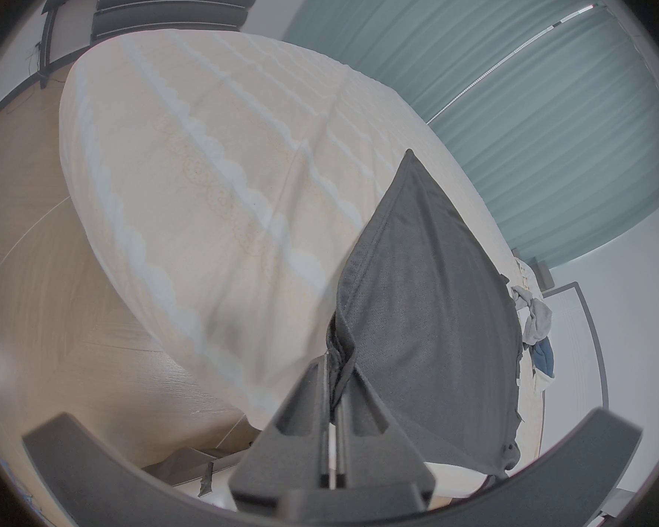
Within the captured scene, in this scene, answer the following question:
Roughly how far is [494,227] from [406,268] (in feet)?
3.70

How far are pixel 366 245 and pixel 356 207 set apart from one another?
0.04m

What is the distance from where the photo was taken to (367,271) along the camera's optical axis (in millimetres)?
144

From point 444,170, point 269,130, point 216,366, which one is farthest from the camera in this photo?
point 444,170

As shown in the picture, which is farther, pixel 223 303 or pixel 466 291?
pixel 466 291

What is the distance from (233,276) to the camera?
0.10 m

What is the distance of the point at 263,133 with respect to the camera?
5.66 inches

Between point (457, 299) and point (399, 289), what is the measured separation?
4.25 inches

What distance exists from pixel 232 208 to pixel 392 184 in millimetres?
202

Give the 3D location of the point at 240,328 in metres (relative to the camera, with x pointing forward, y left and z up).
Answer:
(0.091, 0.045, -0.033)

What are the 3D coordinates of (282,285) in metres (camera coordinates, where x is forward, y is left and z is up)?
(0.109, 0.027, -0.013)

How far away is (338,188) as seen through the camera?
0.563 feet

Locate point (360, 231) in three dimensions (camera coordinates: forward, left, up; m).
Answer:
(0.165, -0.026, 0.028)

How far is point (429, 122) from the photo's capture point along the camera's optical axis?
3.756ft

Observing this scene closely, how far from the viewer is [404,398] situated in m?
0.12

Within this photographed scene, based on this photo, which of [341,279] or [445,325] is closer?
[341,279]

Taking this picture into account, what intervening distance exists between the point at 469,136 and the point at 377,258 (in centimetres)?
166.1

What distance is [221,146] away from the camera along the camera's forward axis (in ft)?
0.38

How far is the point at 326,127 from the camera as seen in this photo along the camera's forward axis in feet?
0.67

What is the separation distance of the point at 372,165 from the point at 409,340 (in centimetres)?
20.8

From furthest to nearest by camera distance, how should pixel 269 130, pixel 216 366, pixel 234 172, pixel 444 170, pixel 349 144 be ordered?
pixel 444 170, pixel 349 144, pixel 269 130, pixel 234 172, pixel 216 366

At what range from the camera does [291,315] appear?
105 mm

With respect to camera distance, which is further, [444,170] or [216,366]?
[444,170]
